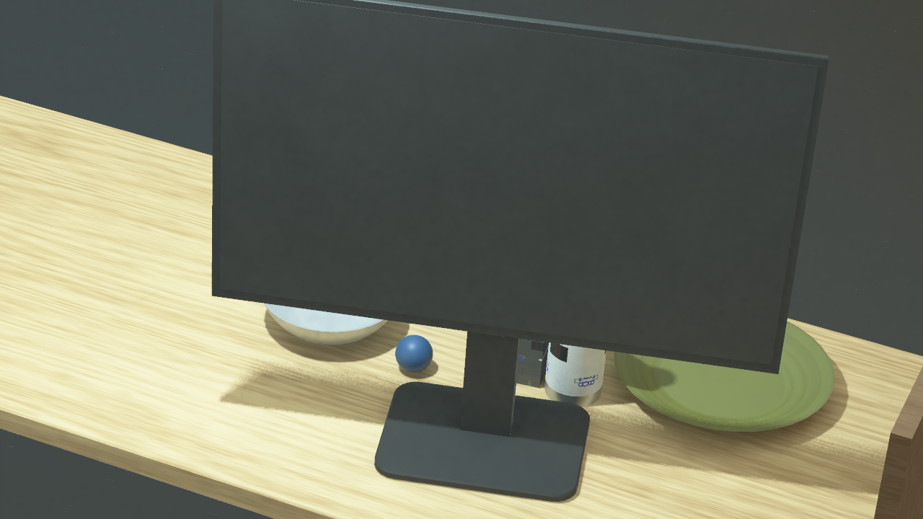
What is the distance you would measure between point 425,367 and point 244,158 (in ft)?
1.254

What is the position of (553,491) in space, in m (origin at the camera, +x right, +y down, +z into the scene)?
(0.097, 0.246, 2.650)

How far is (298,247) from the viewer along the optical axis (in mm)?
2622

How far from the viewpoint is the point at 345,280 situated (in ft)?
8.646

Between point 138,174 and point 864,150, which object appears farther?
point 864,150

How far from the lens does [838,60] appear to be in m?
4.901

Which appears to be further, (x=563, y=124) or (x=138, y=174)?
(x=138, y=174)

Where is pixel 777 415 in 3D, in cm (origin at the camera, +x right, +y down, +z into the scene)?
(35.3, 17.4, 278.8)

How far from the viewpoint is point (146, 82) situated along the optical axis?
183.68 inches

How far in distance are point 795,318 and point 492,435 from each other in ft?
4.947

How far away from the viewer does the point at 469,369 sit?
8.809 ft

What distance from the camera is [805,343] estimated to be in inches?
113.76

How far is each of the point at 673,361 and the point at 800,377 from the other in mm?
145

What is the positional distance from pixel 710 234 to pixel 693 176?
0.228ft

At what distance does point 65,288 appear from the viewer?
115.33 inches

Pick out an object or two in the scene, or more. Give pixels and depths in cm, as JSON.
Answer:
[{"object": "ball", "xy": [414, 353], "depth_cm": 280.4}]

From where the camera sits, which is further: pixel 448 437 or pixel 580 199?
pixel 448 437

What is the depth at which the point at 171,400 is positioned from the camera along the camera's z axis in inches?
108.68
